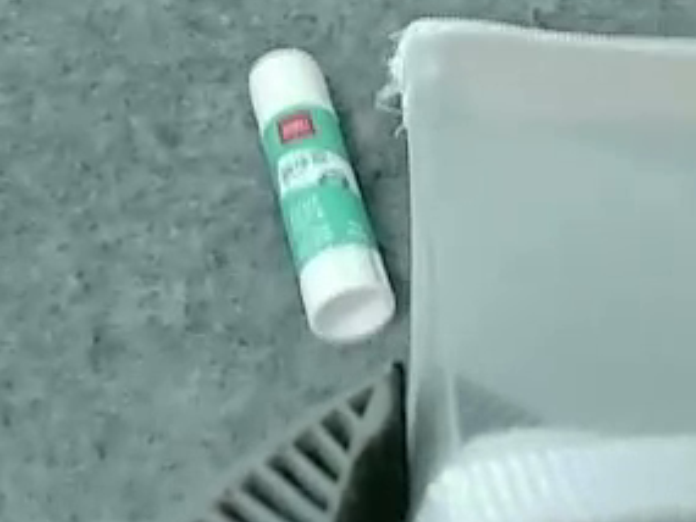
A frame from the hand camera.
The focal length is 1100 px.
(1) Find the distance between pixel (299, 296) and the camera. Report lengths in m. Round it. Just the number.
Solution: 0.29
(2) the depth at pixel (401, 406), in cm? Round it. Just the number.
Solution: 13
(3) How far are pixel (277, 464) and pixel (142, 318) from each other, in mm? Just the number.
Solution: 194
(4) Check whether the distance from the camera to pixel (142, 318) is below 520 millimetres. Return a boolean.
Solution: true
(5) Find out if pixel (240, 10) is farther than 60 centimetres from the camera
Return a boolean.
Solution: false
